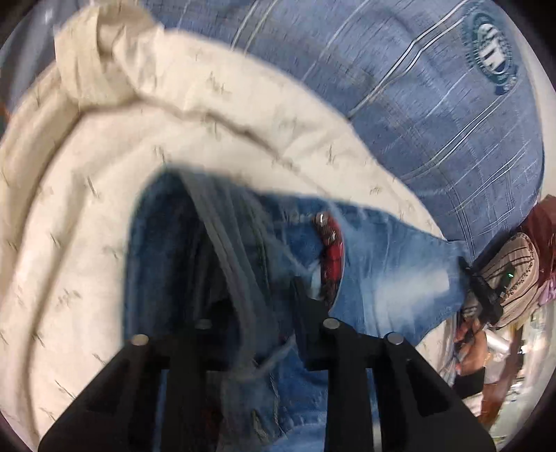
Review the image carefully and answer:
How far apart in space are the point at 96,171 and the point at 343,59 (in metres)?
0.25

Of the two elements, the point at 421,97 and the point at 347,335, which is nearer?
the point at 347,335

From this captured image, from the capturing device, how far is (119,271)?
0.373 feet

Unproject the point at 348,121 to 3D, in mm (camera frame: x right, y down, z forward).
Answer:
(93, -131, 225)

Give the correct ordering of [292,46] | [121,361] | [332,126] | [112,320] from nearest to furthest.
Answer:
[121,361] < [112,320] < [292,46] < [332,126]

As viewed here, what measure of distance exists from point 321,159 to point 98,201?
0.21 m

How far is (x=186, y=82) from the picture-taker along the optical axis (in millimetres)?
151

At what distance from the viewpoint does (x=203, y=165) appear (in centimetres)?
16.1

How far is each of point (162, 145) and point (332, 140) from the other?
0.568 feet

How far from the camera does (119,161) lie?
128 millimetres

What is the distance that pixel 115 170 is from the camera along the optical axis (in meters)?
0.12

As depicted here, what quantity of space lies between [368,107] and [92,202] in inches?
11.32

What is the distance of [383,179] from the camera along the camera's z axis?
0.26 meters

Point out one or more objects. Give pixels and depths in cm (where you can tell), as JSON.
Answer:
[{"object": "round emblem", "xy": [490, 56]}, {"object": "cream cloth", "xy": [104, 173], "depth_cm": 12.0}, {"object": "blue plaid bedsheet", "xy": [434, 104], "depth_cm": 17.1}]

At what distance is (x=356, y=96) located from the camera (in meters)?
0.20

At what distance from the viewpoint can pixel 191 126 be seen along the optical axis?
0.16 metres

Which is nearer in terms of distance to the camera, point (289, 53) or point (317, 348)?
point (317, 348)

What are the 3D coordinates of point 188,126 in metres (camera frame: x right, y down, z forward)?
(-0.072, -0.089, 0.160)
